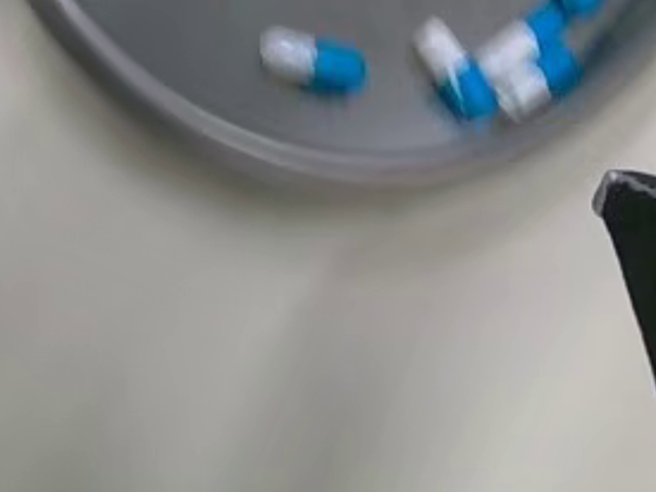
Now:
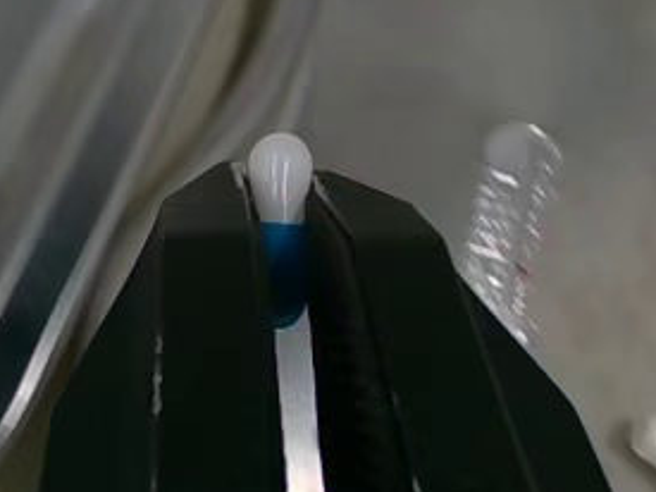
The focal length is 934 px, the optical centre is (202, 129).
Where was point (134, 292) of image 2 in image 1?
on the gripper
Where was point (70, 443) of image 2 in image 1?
on the gripper
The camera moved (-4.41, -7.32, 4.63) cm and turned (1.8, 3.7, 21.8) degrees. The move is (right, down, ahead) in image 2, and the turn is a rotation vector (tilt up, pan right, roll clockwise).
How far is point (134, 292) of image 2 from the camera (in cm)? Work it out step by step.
Match in image 1: it moves with the camera, so can't triangulate
Estimated depth ≈ 7.6 cm
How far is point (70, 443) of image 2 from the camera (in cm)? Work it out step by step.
Match in image 1: it moves with the camera, so can't triangulate
Estimated depth ≈ 6.4 cm
